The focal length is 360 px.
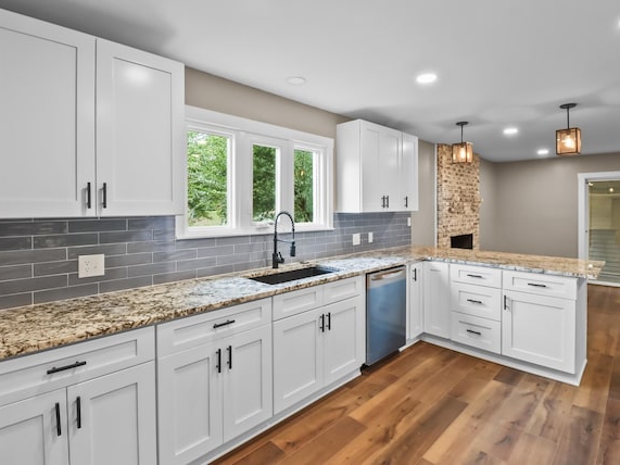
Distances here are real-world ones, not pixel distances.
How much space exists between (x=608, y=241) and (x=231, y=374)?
6909 millimetres

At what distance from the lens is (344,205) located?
3.56m

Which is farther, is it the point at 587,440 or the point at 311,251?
the point at 311,251

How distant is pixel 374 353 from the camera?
3009 mm

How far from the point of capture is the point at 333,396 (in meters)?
2.64

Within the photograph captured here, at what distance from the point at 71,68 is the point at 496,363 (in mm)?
3656

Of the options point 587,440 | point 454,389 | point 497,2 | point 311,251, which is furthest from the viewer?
point 311,251

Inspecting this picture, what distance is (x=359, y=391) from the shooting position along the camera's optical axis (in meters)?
2.70

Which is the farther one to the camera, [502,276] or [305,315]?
[502,276]

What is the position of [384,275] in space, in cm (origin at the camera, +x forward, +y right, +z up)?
(308, 64, -37)

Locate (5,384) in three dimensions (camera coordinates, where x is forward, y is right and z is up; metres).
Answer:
(1.32, -1.08, -0.54)

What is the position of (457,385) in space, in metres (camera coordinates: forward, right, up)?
(2.79, 1.15, -1.19)

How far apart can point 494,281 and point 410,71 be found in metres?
1.90

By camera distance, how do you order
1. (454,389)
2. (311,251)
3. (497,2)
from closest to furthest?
(497,2) → (454,389) → (311,251)

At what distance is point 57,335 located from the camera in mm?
1446

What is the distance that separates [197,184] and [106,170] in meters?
0.84

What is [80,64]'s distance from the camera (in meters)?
1.73

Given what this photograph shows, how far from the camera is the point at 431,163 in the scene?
512cm

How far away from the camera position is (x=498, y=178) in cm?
723

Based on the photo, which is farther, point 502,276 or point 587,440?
point 502,276

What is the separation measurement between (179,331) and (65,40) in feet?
4.74

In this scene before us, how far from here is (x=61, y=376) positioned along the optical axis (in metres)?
1.43

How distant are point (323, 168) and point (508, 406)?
2.45 m
